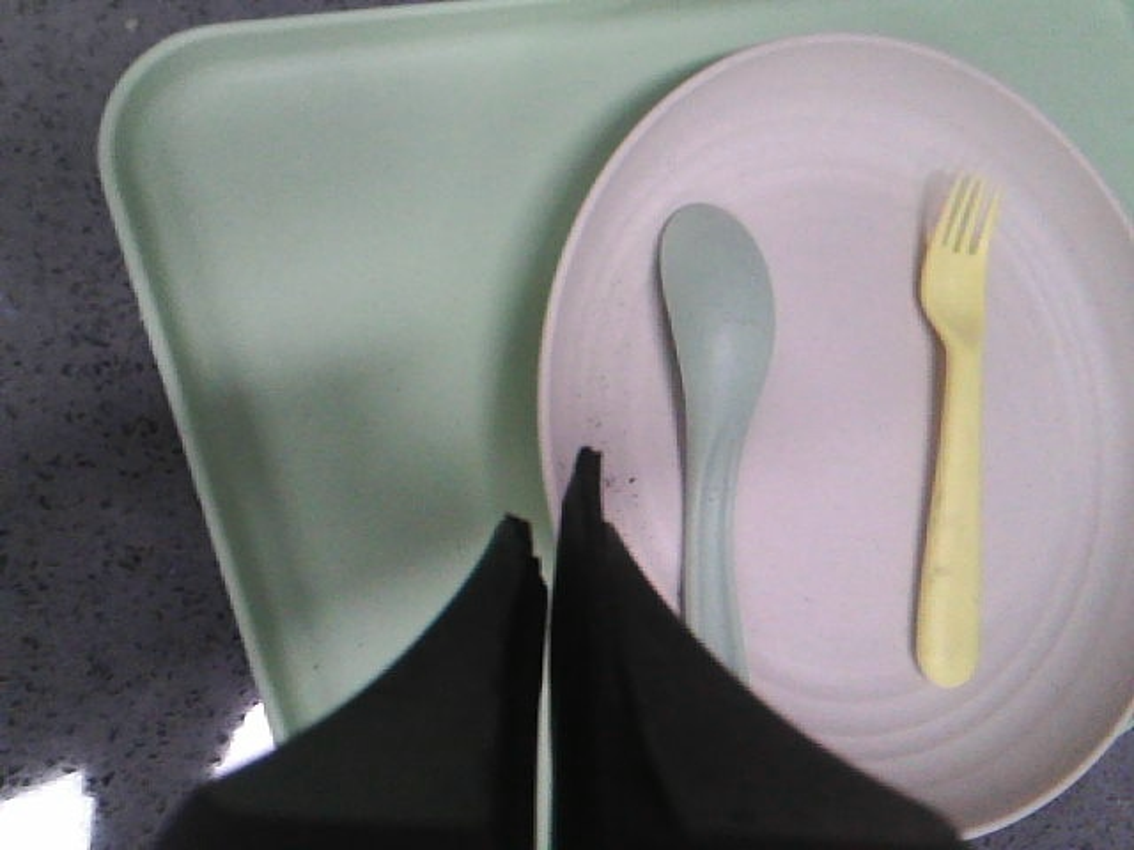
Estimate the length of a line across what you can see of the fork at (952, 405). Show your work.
Actual span ≈ 16.0 cm
Edges: (940, 684), (962, 176)
Apparent span = √((962 - 940)² + (684 - 176)²) = 508 px
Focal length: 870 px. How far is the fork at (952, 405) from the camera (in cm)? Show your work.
Distance = focal length · actual span / apparent span = 870 · 16.0 / 508 = 27.4 cm
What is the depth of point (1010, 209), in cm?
28.9
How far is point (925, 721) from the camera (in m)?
0.259
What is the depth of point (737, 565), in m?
0.245
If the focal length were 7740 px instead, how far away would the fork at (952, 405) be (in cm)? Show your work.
Distance = focal length · actual span / apparent span = 7740 · 16.0 / 508 = 243.8 cm
